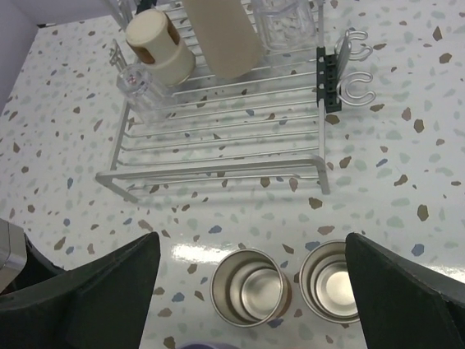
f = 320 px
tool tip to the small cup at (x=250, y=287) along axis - 9.7cm
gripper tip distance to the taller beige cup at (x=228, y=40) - 36.2cm
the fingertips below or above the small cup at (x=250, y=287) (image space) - above
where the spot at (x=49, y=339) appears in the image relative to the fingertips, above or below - below
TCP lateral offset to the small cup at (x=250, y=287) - 0.3cm left
